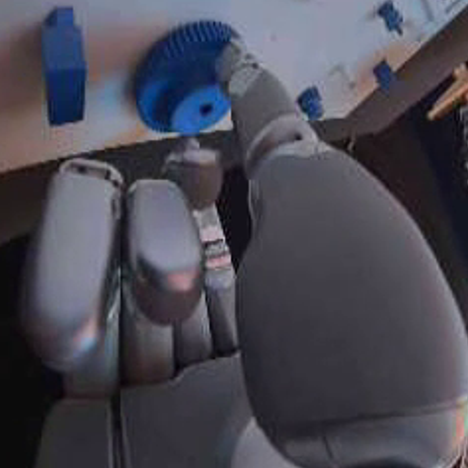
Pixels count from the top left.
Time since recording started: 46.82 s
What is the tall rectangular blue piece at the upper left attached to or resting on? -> A pale board
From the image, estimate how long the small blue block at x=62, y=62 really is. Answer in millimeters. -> 32 millimeters
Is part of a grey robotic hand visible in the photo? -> Yes, it is.
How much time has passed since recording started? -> 46.82 s
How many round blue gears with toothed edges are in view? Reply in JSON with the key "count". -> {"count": 1}
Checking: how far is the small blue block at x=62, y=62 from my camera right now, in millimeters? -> 60 millimeters
